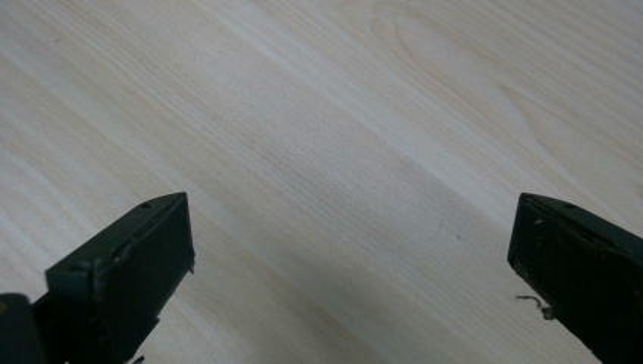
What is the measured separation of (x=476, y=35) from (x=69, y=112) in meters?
0.214

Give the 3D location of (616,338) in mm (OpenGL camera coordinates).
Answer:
(56, -30, -62)

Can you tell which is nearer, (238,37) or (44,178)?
(44,178)

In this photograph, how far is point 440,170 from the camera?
0.159m

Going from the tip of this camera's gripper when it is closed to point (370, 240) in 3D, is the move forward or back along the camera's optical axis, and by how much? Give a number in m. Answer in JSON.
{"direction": "forward", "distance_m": 0.033}

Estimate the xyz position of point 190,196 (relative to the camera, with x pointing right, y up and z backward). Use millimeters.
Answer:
(-57, -6, -143)

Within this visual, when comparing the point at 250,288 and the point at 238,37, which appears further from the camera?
the point at 238,37

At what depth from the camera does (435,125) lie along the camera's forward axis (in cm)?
16.6

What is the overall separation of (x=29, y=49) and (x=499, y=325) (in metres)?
0.248

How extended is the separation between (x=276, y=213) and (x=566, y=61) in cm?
18.7

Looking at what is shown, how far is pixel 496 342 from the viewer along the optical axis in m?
0.137

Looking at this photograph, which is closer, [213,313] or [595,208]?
[213,313]

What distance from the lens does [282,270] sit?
13.7 centimetres

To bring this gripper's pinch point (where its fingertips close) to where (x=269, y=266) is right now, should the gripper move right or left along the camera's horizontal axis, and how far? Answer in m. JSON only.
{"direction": "left", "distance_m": 0.030}

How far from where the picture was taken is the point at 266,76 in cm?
16.4

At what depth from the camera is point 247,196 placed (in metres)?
0.145

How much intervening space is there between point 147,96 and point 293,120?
0.069 meters

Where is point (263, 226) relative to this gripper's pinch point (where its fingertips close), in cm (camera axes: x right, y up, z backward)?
(-3.4, -1.3, -2.9)

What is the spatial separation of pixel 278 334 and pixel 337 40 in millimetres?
146

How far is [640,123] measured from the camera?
180 millimetres

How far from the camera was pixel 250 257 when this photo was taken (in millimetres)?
137

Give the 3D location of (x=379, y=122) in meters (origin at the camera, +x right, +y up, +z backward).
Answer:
(0.029, 0.029, -0.163)

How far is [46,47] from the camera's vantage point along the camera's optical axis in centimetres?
15.6

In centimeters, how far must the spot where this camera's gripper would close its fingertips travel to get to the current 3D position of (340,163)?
4.5
